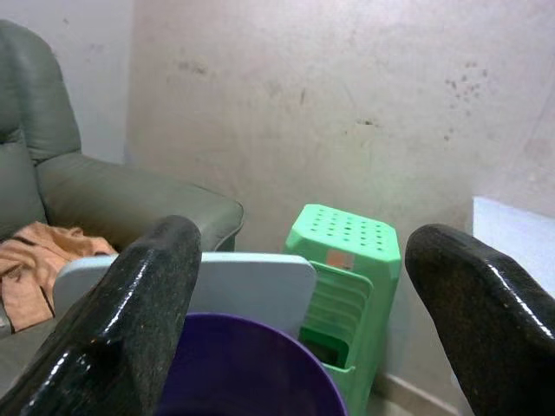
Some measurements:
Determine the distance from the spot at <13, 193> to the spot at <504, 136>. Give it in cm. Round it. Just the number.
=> 122
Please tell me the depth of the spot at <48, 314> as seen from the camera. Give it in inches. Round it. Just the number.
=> 25
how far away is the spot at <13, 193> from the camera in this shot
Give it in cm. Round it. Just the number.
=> 84
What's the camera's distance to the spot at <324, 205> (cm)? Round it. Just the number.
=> 111
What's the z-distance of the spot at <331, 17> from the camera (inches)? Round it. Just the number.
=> 40
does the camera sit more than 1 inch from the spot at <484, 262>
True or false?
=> true
